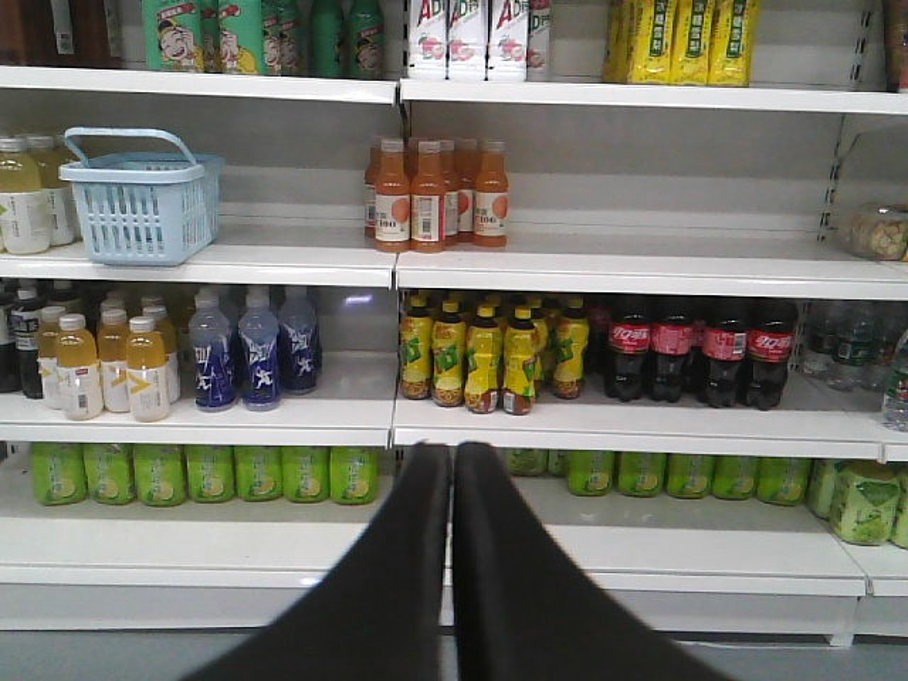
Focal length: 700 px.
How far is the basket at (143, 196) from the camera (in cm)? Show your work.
True size ≈ 24.8 cm
Edges: (72, 195), (218, 198)
Size in pixels = sqrt((218 - 72)^2 + (198 - 195)^2) = 146 px
Depth = focal length * true size / size in pixels = 700 * 24.8 / 146 = 118.9 cm
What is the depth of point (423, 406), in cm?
134.5
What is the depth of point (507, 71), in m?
1.143
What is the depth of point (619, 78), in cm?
126.9
